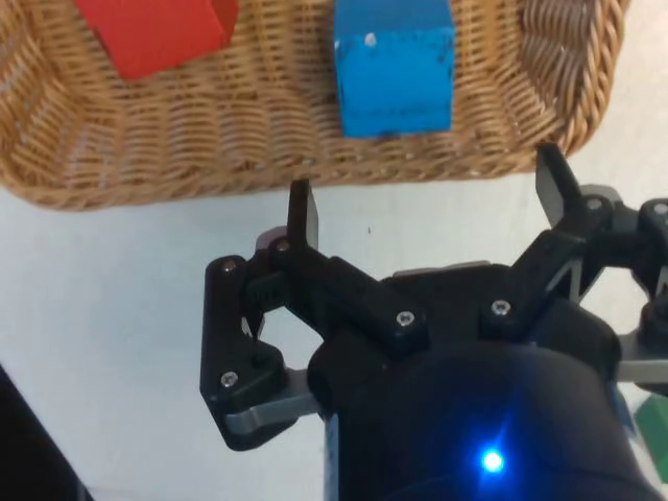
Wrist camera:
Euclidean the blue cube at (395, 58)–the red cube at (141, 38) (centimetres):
10.3
